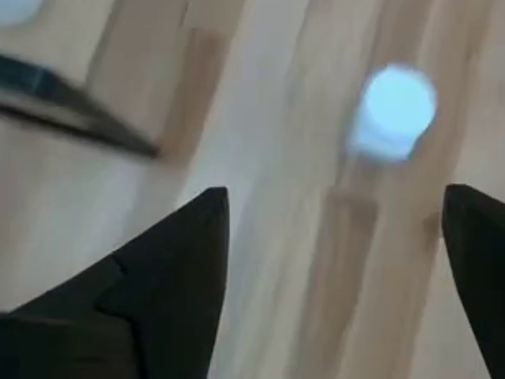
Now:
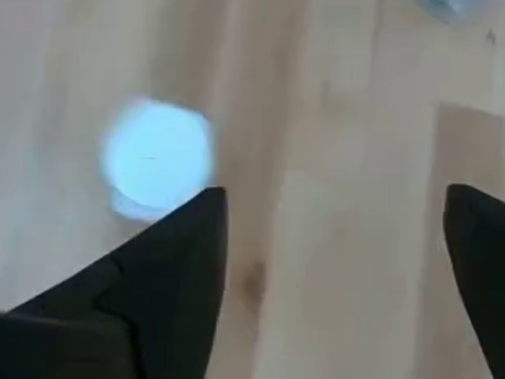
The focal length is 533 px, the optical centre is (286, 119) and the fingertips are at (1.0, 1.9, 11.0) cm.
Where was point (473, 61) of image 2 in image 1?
out of view
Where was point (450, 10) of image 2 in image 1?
out of view
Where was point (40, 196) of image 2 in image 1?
[284, 137]
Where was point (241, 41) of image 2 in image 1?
[437, 42]
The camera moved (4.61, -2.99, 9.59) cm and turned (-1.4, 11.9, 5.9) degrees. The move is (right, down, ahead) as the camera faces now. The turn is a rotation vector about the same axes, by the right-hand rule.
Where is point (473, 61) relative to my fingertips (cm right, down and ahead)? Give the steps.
In image 1: out of view, so can't triangulate
Depth: about 32.9 cm
Right of the camera = (x - centre x) * depth / focal length = (473 - 286) * 32.9 / 533 = 11.5 cm
Down from the camera = (y - centre y) * depth / focal length = (61 - 119) * 32.9 / 533 = -3.6 cm
Offset = (right, down, depth) - fingertips = (11.5, -3.6, 32.9) - (1.0, 1.9, 11.0) = (10.5, -5.5, 21.9) cm
Between the fingers? no
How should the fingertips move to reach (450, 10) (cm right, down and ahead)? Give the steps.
In image 1: out of view, so can't triangulate
Depth: about 31.8 cm
Right of the camera = (x - centre x) * depth / focal length = (450 - 286) * 31.8 / 533 = 9.8 cm
Down from the camera = (y - centre y) * depth / focal length = (10 - 119) * 31.8 / 533 = -6.5 cm
Offset = (right, down, depth) - fingertips = (9.8, -6.5, 31.8) - (1.0, 1.9, 11.0) = (8.8, -8.4, 20.8) cm
Between the fingers? no
